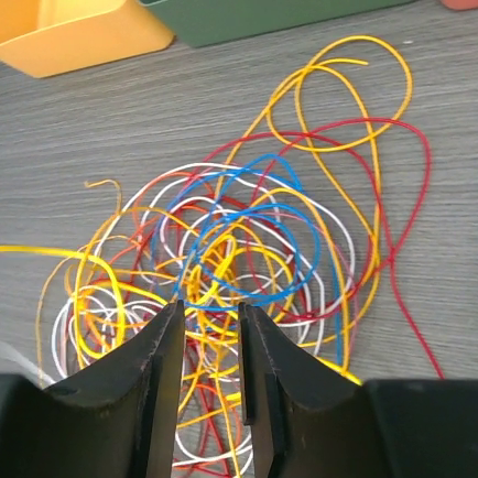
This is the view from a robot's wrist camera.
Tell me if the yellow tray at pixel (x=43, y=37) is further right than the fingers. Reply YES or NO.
NO
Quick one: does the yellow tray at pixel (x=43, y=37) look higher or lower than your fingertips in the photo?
higher
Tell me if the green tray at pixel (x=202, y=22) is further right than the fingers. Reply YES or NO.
NO
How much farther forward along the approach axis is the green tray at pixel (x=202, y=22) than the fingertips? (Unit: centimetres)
23.4
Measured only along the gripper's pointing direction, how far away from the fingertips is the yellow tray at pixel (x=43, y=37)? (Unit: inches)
10.9
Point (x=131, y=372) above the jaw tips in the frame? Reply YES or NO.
NO
